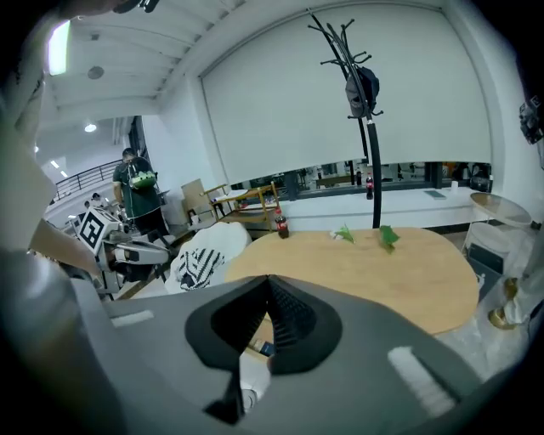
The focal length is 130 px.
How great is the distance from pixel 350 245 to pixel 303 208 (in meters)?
0.838

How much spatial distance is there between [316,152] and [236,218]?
1.051 m

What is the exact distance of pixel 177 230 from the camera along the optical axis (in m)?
2.259

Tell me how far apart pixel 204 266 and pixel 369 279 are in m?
0.961

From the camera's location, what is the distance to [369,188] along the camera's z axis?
938 millimetres

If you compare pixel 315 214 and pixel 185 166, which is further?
pixel 185 166

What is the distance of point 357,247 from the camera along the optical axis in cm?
46.3

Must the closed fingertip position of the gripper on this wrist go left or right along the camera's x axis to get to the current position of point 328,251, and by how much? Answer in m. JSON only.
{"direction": "right", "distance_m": 0.271}

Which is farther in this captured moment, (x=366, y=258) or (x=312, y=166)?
(x=312, y=166)

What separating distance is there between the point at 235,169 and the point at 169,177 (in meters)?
1.715

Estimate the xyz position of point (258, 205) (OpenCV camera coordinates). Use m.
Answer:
(-0.110, -0.091, 1.778)

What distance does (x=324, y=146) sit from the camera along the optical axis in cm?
110.1

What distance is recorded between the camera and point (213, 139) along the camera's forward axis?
1608 mm

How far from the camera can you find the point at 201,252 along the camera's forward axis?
0.907 metres

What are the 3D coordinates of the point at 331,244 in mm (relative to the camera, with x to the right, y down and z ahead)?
(294, 149, 541)

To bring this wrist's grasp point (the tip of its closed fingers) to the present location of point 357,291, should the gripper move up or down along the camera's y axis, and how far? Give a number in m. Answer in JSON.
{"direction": "down", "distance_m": 0.186}

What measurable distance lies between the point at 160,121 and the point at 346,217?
3.487m

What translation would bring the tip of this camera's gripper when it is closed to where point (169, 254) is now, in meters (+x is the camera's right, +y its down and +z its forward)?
(-0.184, 0.032, 0.105)

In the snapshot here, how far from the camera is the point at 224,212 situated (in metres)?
1.583

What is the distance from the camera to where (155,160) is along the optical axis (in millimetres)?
2364

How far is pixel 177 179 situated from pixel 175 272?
6.168ft

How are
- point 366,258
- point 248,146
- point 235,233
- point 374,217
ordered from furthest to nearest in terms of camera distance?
point 248,146, point 235,233, point 374,217, point 366,258

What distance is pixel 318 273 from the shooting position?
414 millimetres

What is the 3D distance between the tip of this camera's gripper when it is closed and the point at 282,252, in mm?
510

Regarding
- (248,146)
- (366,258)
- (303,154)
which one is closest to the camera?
(366,258)

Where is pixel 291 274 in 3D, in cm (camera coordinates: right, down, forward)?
(9.4, 23.6, 44.7)
